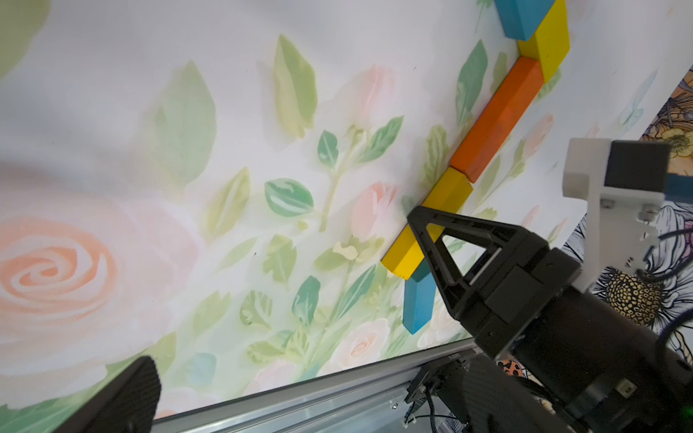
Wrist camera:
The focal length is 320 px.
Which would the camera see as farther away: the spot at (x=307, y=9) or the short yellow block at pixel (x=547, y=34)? the short yellow block at pixel (x=547, y=34)
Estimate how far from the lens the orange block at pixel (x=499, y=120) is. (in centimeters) approx. 23.6 centimeters
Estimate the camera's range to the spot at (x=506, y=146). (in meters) approx. 0.290 meters
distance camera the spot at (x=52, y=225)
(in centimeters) approx. 10.4 centimeters
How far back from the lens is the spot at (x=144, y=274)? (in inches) approx. 5.4 inches
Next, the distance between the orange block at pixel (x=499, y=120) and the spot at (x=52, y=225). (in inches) approx. 10.2 inches
